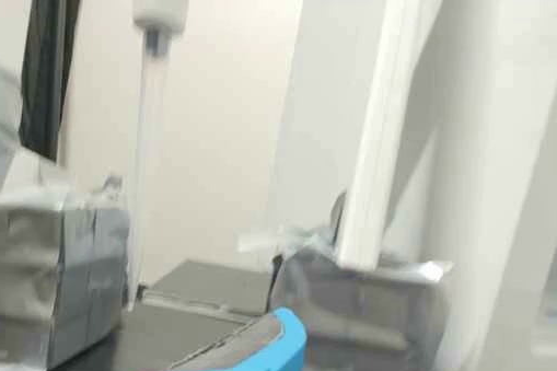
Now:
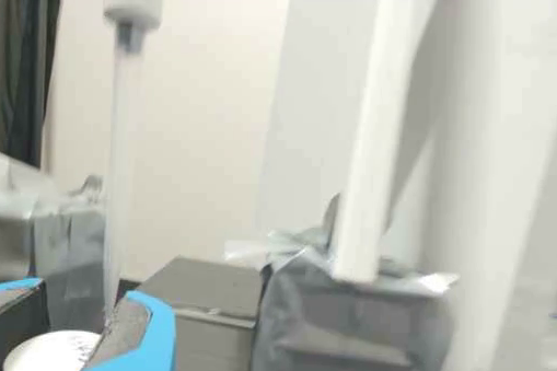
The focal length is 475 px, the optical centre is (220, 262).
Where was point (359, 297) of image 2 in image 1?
[361, 284]
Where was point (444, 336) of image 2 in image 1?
[439, 322]
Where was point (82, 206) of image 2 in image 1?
[106, 202]
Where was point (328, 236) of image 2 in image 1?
[334, 231]
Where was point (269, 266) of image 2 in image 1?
[279, 256]
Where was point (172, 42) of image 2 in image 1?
[186, 51]
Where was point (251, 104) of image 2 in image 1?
[261, 112]
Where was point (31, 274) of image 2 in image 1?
[60, 261]
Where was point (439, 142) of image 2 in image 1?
[439, 146]
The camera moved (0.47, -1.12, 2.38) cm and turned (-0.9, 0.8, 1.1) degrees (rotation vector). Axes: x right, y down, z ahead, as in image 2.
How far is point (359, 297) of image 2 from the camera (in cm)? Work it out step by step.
Match in image 1: (361, 284)
Lens distortion: small
Without the rotation = (361, 284) rotated by (0.9, -0.8, -1.1) degrees = (354, 274)
Parallax in y = 274 - 297 = -23 px
Pixels from centre = 274 - 262 = 12 px
Depth = (focal length * move down - pixels from centre * move ahead) / parallax = (475 * (-1.12) - 12 * 2.38) / (-23) = (-532 - 28.56) / (-23) = -560.56 / (-23) = 24.4 cm
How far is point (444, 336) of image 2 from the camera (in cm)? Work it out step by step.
Match in image 1: (439, 322)
Lens distortion: small
Without the rotation = (439, 322) rotated by (0.9, -0.8, -1.1) degrees = (432, 310)
Parallax in y = 310 - 336 = -26 px
Pixels from centre = 310 - 262 = 48 px
Depth = (focal length * move down - pixels from centre * move ahead) / parallax = (475 * (-1.12) - 48 * 2.38) / (-26) = (-532 - 114.24) / (-26) = -646.24 / (-26) = 24.9 cm
